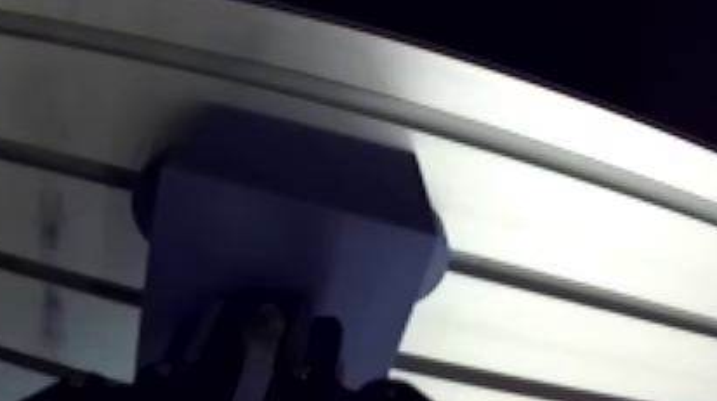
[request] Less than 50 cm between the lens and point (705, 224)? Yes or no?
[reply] yes
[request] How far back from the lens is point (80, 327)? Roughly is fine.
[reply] about 26 cm
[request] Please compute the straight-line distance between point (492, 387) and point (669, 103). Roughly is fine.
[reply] about 14 cm
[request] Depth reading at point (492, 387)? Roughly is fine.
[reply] about 28 cm
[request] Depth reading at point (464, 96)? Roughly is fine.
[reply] about 23 cm
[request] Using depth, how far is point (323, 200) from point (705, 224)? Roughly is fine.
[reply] about 17 cm
